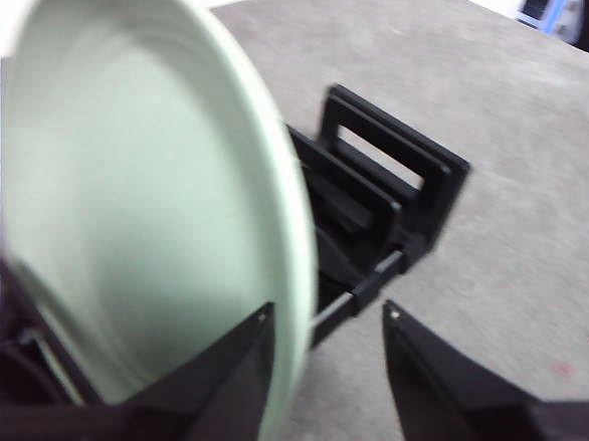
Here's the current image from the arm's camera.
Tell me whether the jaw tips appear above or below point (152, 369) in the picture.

Above.

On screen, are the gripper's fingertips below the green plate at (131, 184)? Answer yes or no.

Yes.

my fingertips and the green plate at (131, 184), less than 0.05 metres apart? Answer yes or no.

No.

